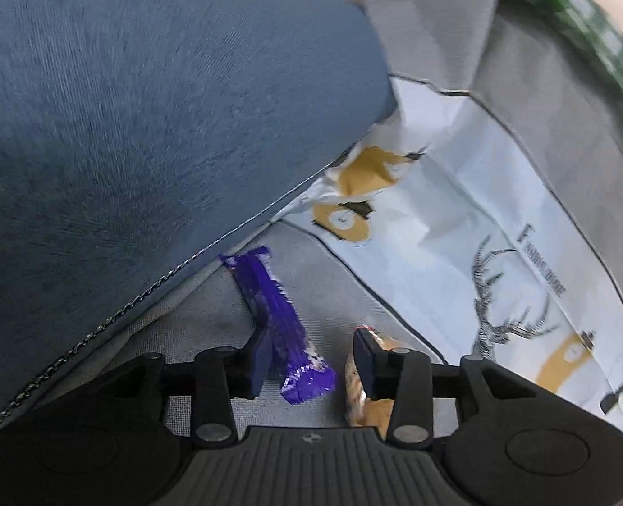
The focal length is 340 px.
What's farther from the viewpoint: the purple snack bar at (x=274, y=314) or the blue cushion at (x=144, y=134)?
The purple snack bar
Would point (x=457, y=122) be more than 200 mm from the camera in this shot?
Yep
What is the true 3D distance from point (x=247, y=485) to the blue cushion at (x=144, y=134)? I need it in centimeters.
8.7 cm
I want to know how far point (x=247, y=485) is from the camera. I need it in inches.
1.8 in
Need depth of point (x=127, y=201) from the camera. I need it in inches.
3.4 in
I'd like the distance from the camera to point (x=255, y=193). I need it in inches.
6.7 in
